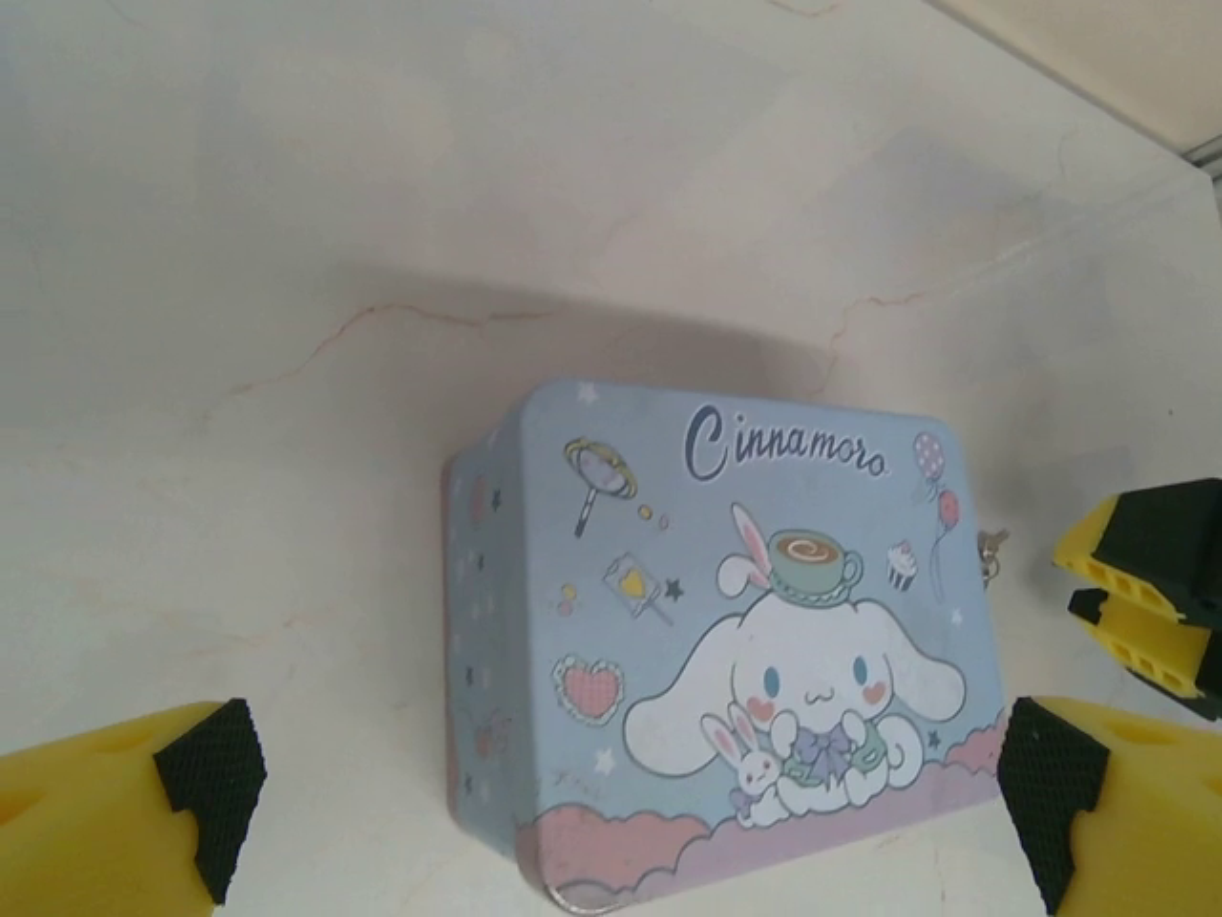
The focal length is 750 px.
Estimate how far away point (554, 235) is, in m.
0.30
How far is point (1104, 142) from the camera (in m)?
0.57
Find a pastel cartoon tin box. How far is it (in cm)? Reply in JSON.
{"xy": [722, 658], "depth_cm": 20.2}
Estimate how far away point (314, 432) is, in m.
0.23
